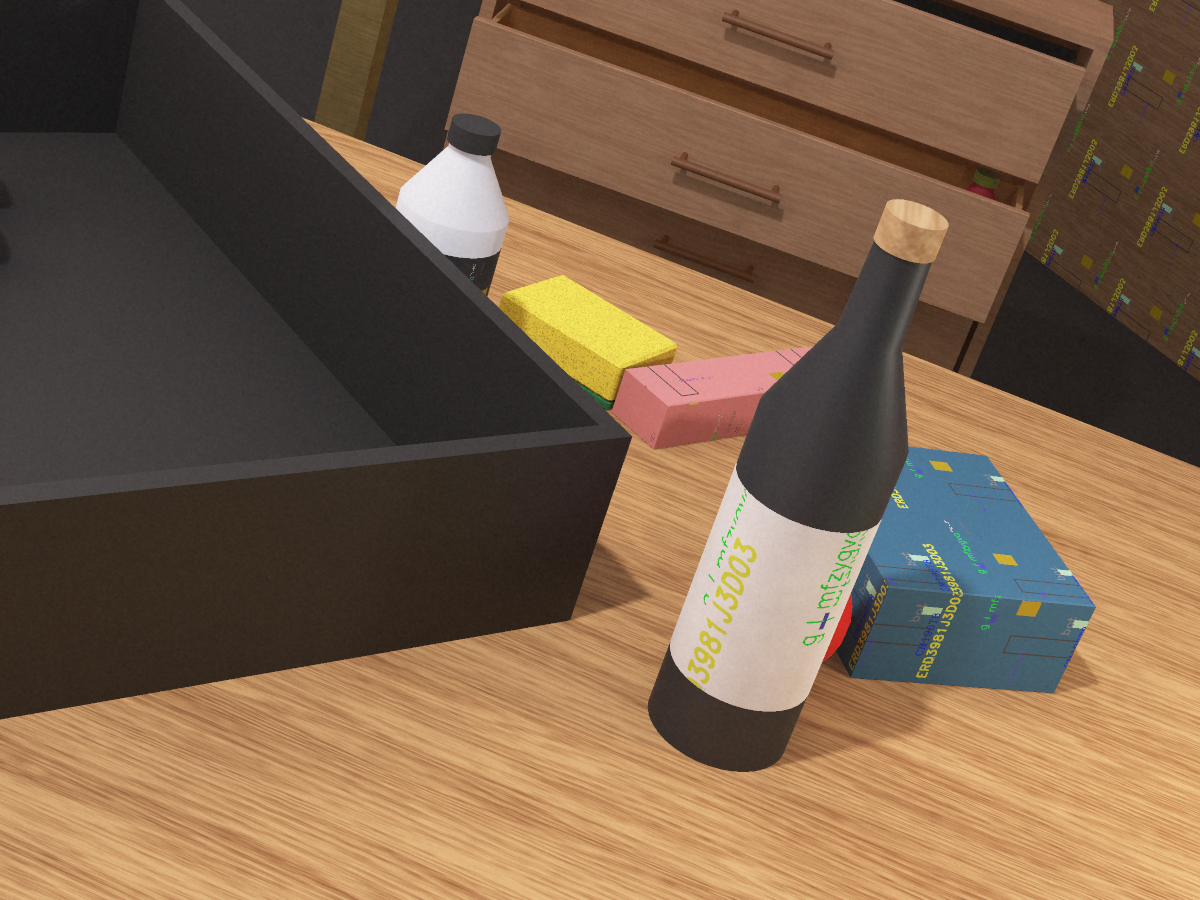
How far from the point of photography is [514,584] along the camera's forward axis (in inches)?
42.87

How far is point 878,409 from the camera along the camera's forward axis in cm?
96.8

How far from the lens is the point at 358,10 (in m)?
2.92

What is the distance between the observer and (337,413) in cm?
124.6

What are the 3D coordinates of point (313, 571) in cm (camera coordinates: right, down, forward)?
(-13.8, 5.8, 99.7)

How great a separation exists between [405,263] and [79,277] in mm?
231

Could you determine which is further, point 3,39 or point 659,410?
point 3,39

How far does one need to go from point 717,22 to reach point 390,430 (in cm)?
131.1

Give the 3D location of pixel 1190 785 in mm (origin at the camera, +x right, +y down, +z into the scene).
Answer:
(332, 189, 1168)

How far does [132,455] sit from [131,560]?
0.745ft

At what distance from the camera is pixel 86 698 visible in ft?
3.15

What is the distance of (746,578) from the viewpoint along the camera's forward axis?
1007mm

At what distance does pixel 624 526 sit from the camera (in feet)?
4.05

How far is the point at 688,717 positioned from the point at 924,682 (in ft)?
0.62

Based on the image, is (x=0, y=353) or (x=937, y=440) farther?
(x=937, y=440)

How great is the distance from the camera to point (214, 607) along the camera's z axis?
973 millimetres

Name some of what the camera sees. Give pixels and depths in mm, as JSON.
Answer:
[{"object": "box", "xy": [962, 585], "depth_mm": 1155}]
